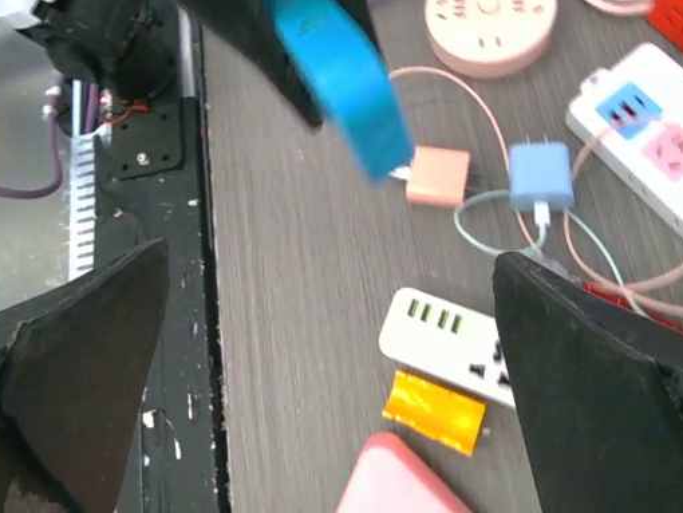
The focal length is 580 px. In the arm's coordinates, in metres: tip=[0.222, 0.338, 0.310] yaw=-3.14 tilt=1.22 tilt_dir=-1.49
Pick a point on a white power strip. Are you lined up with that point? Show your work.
White power strip: at (438, 335)
Where the gripper would land if lowered vertically: (417, 343)
Offset right in the image: about 0.015 m
Offset up in the image: about 0.005 m
Image right, in the arm's axes = (cos(yaw), sin(yaw)) = (cos(-3.14), sin(-3.14)) = (-1.000, -0.002)
Image up, in the arm's axes = (-sin(yaw), cos(yaw)) = (0.002, -1.000)
Move = offset right * image right + offset up * image up = 0.015 * (-1.000, -0.002) + 0.005 * (0.002, -1.000) = (-0.015, -0.005) m
Target = tip + move = (0.222, 0.338) + (-0.015, -0.005) = (0.207, 0.333) m
Length of the move = sqrt((-0.015)^2 + (-0.005)^2) = 0.016 m
Lined up (within 0.02 m)? 0.016 < 0.02, so yes
